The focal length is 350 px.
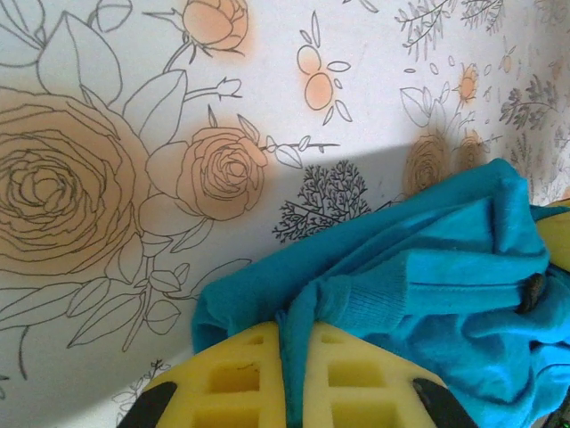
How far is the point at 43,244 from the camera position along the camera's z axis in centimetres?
7.2

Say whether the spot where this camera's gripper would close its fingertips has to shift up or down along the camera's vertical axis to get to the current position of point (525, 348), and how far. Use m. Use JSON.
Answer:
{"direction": "down", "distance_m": 0.022}

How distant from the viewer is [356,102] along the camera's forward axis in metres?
0.125

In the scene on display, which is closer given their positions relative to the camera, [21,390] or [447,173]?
[21,390]

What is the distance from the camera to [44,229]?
0.236 ft

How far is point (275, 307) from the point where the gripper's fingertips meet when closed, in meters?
0.010

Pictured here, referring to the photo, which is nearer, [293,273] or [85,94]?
[85,94]

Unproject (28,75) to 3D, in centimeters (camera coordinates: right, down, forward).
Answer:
(-5.0, -2.7, 6.6)

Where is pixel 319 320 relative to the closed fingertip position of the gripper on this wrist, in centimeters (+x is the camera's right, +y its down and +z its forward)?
(0.6, -0.6, -0.2)

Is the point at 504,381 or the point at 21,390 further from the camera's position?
the point at 504,381

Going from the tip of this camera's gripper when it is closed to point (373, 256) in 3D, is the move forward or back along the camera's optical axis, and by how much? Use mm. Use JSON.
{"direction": "forward", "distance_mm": 20}

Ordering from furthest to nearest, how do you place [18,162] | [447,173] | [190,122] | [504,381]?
[447,173]
[504,381]
[190,122]
[18,162]

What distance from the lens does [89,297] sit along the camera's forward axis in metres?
0.080

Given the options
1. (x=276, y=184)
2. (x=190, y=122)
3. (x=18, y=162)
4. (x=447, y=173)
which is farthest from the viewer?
(x=447, y=173)

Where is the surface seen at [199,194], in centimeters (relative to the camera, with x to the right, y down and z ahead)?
(-2.4, -0.5, 9.3)

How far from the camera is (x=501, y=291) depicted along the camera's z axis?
13.6 cm

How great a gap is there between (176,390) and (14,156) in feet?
0.179

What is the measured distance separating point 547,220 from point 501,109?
0.069 m

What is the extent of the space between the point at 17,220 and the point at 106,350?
0.037m

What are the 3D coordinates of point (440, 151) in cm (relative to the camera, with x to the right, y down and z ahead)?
(7.4, -3.1, 16.7)

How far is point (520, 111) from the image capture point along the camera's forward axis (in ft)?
0.728

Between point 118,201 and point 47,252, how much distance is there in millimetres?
18

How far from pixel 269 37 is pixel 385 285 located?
3.09 inches

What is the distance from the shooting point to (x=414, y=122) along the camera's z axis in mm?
149

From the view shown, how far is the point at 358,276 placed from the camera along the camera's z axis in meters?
0.102

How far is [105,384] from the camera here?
8.5 cm

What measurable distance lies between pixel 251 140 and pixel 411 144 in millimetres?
83
